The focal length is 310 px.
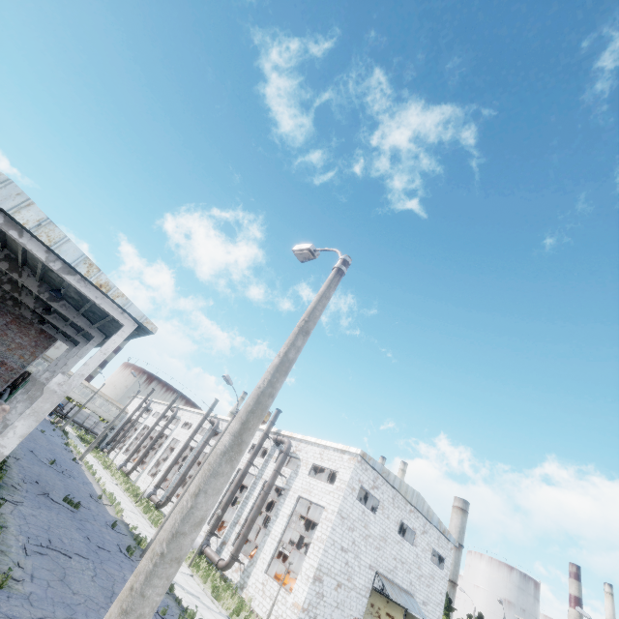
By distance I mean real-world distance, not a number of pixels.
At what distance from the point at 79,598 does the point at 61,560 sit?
239 cm

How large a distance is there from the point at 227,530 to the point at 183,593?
11.2 metres

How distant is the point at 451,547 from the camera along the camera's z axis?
30797 millimetres

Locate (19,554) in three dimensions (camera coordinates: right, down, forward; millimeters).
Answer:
(-9535, 8070, 10188)

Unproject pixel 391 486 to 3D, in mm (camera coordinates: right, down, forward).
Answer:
(6750, 14579, 25562)

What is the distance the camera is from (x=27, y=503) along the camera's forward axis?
14.5 metres

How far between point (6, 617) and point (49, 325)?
83.5 feet

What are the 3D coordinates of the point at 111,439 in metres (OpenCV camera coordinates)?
(-35.13, 23.10, 54.97)

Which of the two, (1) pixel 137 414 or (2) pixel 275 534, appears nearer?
(2) pixel 275 534

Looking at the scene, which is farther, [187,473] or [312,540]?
[187,473]

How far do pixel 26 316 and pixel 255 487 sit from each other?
2427 centimetres

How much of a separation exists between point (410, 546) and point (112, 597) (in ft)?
78.5

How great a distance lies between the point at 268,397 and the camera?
450 cm

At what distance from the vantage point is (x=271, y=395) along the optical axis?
14.9 feet

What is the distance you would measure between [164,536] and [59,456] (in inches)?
1408

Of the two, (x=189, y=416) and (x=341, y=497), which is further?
(x=189, y=416)

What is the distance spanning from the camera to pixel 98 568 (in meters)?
12.6

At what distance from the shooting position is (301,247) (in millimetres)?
8375

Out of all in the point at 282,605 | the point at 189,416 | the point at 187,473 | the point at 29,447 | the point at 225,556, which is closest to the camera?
the point at 282,605

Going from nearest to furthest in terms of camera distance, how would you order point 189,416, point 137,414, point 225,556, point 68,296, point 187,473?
point 68,296, point 225,556, point 187,473, point 189,416, point 137,414

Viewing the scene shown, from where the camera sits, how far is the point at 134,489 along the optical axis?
35781 millimetres

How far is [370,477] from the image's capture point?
78.8ft

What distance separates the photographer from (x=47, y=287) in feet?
55.7
